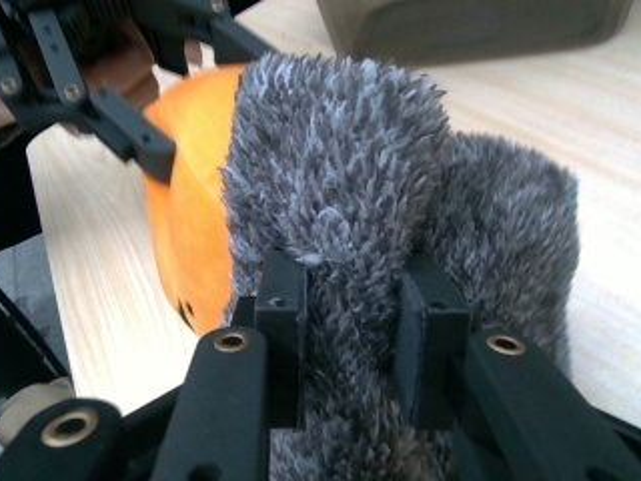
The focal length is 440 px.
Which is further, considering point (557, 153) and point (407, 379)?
point (557, 153)

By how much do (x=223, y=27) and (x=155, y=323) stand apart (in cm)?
16.0

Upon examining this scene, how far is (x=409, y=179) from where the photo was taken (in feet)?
0.267

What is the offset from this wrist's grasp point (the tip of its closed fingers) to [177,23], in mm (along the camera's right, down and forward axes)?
(-68, -104, 79)

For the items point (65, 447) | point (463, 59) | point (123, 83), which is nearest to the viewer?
point (65, 447)

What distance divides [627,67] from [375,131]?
270 millimetres

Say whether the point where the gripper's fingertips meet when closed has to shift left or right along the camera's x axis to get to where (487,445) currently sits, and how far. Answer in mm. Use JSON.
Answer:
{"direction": "right", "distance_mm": 21}

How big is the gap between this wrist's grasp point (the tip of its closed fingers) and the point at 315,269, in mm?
29

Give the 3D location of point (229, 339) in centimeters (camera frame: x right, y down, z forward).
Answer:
(-1.4, 1.6, 6.8)

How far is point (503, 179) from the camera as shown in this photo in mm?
96

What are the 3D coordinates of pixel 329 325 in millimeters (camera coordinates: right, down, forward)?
(2, 16, 83)

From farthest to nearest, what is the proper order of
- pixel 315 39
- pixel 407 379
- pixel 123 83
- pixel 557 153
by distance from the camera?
1. pixel 315 39
2. pixel 557 153
3. pixel 123 83
4. pixel 407 379

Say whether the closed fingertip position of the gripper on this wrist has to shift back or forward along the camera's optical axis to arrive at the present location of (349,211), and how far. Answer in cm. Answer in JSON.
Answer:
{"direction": "back", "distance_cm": 3.1}

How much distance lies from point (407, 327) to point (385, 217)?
0.020 metres

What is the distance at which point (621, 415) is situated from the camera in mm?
156

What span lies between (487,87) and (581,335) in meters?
0.182

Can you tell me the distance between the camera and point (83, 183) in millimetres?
368

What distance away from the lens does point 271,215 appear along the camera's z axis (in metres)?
0.087

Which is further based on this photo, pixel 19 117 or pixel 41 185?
pixel 41 185

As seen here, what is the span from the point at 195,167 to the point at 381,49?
0.792ft

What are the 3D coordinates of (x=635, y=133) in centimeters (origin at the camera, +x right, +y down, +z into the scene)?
(16.5, -5.6, 23.4)

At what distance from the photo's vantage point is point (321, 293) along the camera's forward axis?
84 mm

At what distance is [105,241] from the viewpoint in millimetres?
307

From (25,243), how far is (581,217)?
1.768 m

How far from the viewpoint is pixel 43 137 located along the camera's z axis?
1.501 ft

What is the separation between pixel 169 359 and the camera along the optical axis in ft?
0.736

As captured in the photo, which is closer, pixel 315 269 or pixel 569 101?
pixel 315 269
